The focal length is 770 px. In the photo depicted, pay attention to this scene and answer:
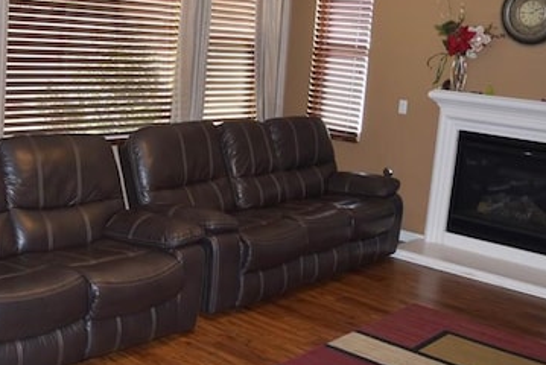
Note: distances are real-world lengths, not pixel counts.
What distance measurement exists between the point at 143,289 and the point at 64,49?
2.30 metres

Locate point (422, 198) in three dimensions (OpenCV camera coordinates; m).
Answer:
(1.28, 0.14, 6.88)

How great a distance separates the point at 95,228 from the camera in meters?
4.39

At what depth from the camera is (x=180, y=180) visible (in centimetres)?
508

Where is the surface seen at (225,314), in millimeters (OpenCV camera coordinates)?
(-295, 817, 4837)

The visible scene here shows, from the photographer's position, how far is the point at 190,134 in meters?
5.25

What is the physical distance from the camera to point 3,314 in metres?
3.35

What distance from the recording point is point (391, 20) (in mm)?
6899

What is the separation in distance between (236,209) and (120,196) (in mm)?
1041

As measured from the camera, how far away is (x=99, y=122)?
5.85m

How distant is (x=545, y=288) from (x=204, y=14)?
3.34m

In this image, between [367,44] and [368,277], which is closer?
[368,277]

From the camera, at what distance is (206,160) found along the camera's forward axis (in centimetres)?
531

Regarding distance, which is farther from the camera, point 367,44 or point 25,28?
point 367,44

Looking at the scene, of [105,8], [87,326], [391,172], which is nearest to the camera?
[87,326]

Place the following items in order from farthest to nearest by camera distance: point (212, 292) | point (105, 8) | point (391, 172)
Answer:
point (391, 172)
point (105, 8)
point (212, 292)

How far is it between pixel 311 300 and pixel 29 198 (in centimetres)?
207

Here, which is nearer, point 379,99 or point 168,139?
point 168,139

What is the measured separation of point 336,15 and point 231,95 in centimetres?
121

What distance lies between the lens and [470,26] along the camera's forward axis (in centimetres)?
645

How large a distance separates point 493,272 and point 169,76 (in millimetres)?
2967

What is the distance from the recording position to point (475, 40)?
20.8 ft

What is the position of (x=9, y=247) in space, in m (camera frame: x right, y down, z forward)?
(-1.38, 0.34, 3.97)
